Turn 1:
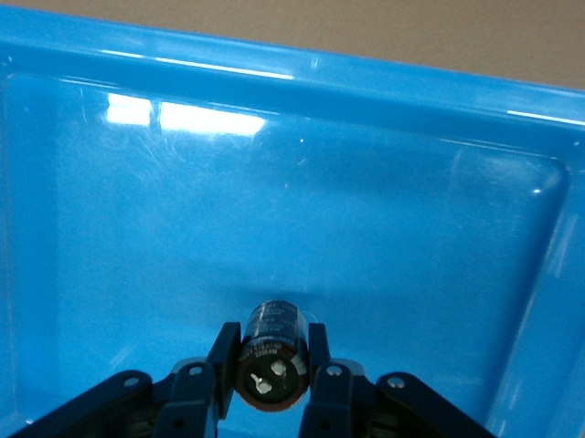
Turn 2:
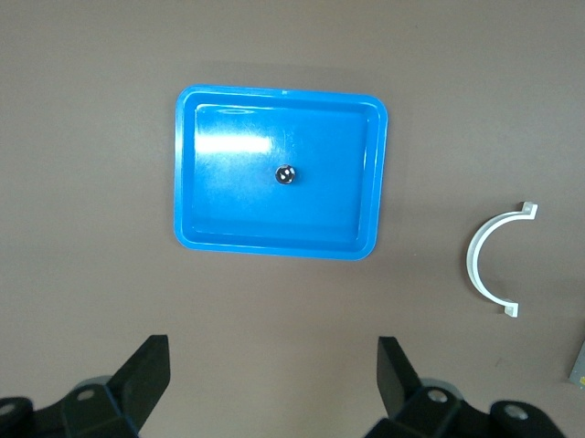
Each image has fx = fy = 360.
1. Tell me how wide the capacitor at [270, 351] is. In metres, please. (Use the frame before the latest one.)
0.026
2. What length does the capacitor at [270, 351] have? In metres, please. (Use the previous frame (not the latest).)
0.048
